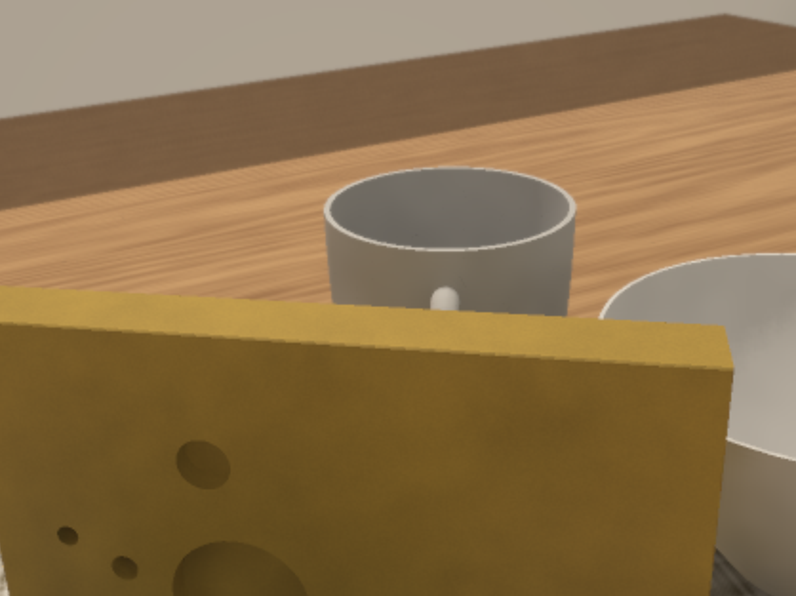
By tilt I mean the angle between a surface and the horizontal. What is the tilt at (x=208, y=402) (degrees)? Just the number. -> 90
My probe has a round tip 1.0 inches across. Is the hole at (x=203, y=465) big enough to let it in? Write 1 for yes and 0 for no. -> 0
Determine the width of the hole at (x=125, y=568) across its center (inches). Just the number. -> 0.3
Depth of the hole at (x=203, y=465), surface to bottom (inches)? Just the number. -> 0.3
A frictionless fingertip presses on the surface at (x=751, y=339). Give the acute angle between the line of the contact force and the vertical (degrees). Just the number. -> 62
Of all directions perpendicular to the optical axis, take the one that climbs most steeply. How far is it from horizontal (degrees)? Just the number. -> 65
